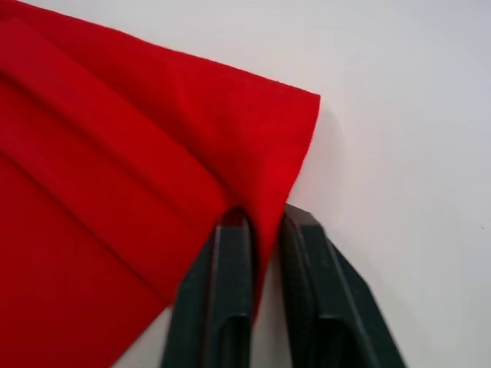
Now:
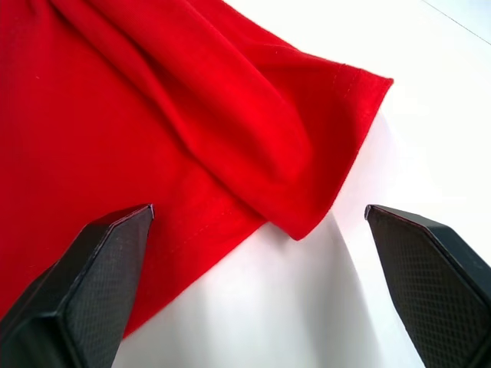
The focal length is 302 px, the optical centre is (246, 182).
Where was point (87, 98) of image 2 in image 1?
out of view
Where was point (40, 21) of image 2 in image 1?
out of view
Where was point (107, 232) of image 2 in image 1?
on the gripper
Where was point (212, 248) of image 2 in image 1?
[114, 332]
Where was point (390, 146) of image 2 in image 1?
[326, 135]
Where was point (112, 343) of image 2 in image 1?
on the gripper
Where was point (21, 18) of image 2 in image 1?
out of view
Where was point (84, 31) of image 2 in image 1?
out of view
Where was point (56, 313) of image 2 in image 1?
on the gripper
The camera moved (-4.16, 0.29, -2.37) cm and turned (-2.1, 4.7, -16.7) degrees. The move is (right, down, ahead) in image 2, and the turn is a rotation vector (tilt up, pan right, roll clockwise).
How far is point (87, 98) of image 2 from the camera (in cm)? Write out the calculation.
Match in image 1: out of view, so can't triangulate
Depth ≈ 11.9 cm
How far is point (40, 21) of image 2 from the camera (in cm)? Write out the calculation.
Match in image 1: out of view, so can't triangulate
Depth ≈ 12.6 cm
